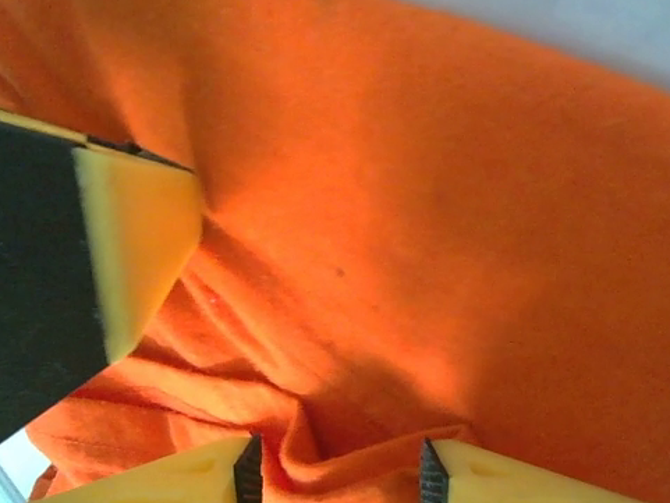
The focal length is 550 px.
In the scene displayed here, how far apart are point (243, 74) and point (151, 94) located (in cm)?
2.8

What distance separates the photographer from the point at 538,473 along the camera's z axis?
0.07 metres

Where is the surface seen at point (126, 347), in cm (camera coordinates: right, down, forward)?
(-3.5, 1.6, 9.0)

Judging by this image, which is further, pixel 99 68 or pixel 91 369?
pixel 99 68

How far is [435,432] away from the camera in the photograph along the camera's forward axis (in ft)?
0.32

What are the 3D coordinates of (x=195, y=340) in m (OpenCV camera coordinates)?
(-0.035, 0.022, 0.136)

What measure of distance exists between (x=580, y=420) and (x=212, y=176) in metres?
0.08

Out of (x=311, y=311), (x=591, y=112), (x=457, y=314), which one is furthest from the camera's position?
(x=311, y=311)

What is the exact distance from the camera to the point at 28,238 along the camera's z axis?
7.6cm

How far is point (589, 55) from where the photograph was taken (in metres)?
0.07

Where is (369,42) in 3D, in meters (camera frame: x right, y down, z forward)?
(0.005, -0.032, 0.084)

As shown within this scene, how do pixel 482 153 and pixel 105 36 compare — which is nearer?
pixel 482 153

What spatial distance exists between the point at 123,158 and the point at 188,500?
0.170ft

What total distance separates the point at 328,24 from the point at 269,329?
0.06m

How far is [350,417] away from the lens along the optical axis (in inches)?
4.54

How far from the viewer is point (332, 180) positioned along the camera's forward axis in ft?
0.32

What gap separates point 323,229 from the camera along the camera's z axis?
0.330ft

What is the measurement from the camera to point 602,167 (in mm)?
71

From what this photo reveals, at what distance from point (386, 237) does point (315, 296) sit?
2.3cm

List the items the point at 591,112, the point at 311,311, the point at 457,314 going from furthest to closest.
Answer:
the point at 311,311
the point at 457,314
the point at 591,112

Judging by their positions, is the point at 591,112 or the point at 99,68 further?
the point at 99,68

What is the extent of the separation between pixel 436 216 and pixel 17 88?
11.6 centimetres

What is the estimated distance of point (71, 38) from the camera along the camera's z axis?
0.13 metres
